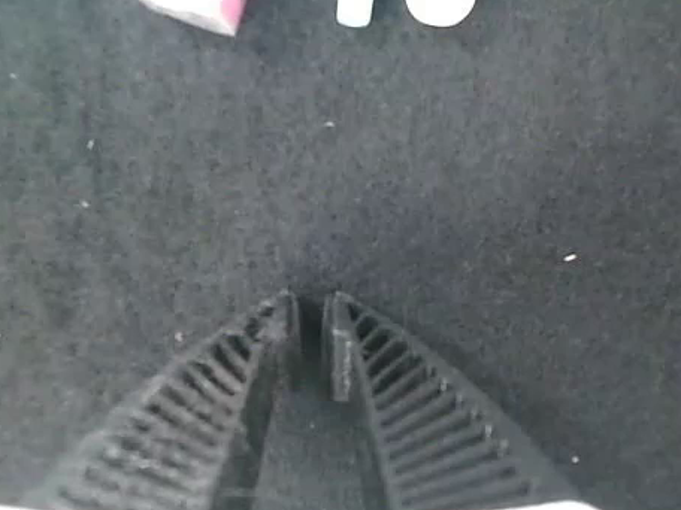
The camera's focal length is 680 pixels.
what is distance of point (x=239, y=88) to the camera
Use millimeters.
120 mm.
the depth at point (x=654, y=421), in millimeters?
Maybe 124 mm.
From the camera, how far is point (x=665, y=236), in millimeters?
Approximately 119 mm.
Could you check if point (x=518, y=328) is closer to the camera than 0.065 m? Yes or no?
no
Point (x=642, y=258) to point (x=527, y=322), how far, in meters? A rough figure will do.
Best guess: 0.02 m.
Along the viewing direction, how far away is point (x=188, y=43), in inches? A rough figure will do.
The camera is 5 in from point (x=188, y=43).
